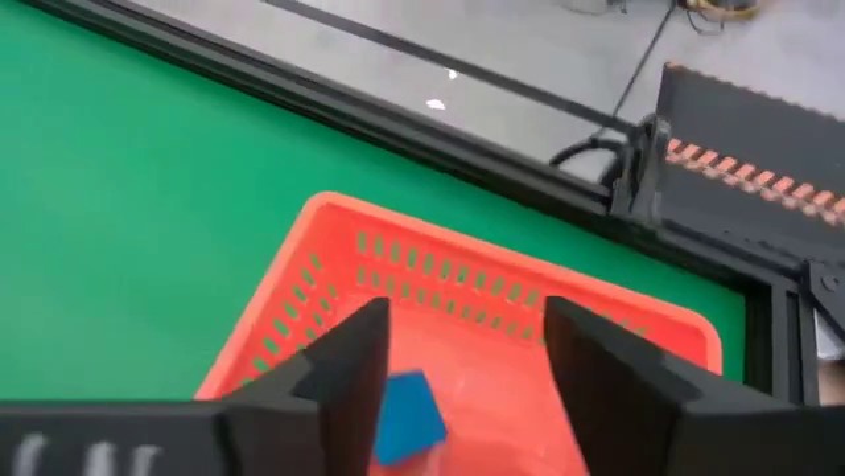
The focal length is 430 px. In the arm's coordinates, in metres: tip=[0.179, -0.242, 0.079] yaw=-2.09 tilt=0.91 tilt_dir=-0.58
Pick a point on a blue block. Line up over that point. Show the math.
Blue block: pixel (407, 413)
Where the gripper would land: (433, 389)
Offset right in the picture ≈ -0.011 m
Offset up in the picture ≈ -0.012 m
Picture right, in the arm's axes = (cos(yaw), sin(yaw)) = (cos(-2.09), sin(-2.09)) = (-0.496, -0.868)
Picture up, in the arm's axes = (-sin(yaw), cos(yaw)) = (0.868, -0.496)
Move = offset right × picture right + offset up × picture up = -0.011 × (-0.496, -0.868) + (-0.012) × (0.868, -0.496) = (-0.005, 0.015) m
New position = tip + move = (0.179, -0.242) + (-0.005, 0.015) = (0.174, -0.227) m
Distance to move = √((-0.005)² + 0.015²) = 0.016 m
Lined up to begin with (within 0.02 m)? 0.016 < 0.02, so yes
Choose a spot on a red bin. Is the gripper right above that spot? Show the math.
Red bin: pixel (330, 286)
Where the gripper would land: (433, 389)
Offset right in the picture ≈ -0.044 m
Offset up in the picture ≈ 0.037 m
Picture right, in the arm's axes = (cos(yaw), sin(yaw)) = (cos(-2.09), sin(-2.09)) = (-0.496, -0.868)
Picture up, in the arm's axes = (-sin(yaw), cos(yaw)) = (0.868, -0.496)
Move = offset right × picture right + offset up × picture up = -0.044 × (-0.496, -0.868) + 0.037 × (0.868, -0.496) = (0.054, 0.020) m
New position = tip + move = (0.179, -0.242) + (0.054, 0.020) = (0.233, -0.222) m
Distance to move = √(0.054² + 0.020²) = 0.058 m
Lined up (within 0.02 m)? 0.058 ≥ 0.02, so no
